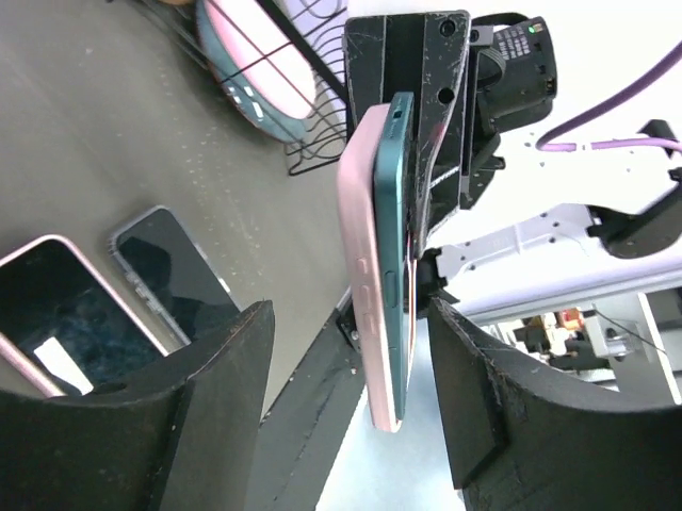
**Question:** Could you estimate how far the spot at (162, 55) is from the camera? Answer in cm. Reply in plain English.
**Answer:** Estimated at 43.9 cm.

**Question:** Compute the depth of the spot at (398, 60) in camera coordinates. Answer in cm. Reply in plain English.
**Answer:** Close to 21.2 cm.

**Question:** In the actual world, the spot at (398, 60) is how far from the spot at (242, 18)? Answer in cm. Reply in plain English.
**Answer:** Somewhere around 36.9 cm.

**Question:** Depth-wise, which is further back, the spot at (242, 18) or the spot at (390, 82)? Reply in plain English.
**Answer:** The spot at (242, 18), by depth.

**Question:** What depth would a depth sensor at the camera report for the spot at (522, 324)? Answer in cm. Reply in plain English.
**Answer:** It's about 148.8 cm away.

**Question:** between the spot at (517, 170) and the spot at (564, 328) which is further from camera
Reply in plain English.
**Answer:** Farther: the spot at (564, 328)

